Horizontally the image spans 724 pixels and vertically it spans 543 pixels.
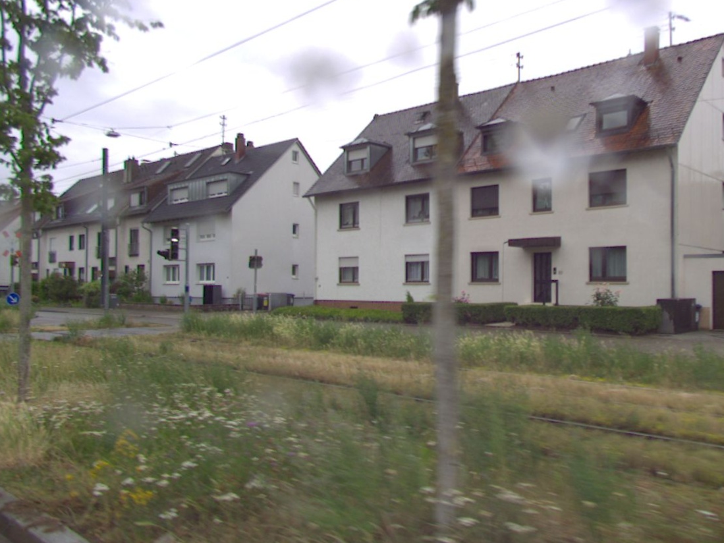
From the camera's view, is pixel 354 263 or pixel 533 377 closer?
pixel 533 377

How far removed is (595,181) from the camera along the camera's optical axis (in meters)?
24.1

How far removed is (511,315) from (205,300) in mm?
24772

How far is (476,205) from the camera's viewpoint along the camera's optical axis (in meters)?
28.3

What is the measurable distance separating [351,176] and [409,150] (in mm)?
3626

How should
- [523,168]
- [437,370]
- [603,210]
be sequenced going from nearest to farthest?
[437,370]
[603,210]
[523,168]

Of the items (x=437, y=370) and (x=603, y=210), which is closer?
(x=437, y=370)

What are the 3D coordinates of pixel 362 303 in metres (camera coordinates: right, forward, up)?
(0.10, 33.36, -1.57)

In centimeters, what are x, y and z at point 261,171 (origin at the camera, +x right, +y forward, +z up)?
(-646, 4440, 644)

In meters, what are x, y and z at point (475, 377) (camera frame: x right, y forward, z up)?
(1.95, 11.09, -1.76)

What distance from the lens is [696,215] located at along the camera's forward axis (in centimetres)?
2279

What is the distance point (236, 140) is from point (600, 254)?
31.6 m

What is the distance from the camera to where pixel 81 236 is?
59075 mm

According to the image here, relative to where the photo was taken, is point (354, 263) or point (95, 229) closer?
point (354, 263)

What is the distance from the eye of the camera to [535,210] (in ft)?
85.6

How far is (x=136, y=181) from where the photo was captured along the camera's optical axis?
199ft

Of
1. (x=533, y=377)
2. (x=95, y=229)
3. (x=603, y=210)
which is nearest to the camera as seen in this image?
(x=533, y=377)

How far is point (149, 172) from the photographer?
6047 cm

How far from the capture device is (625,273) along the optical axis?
23451mm

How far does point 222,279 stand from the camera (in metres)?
43.0

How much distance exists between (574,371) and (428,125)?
29.9ft

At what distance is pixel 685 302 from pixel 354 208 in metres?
17.6

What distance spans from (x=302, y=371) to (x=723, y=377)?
6.98 metres
